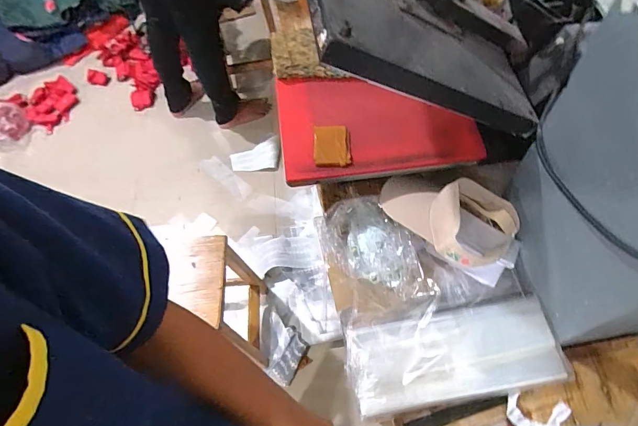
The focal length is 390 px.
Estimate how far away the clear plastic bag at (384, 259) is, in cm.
74.4
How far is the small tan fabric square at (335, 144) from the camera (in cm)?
73.0
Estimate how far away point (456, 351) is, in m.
0.643
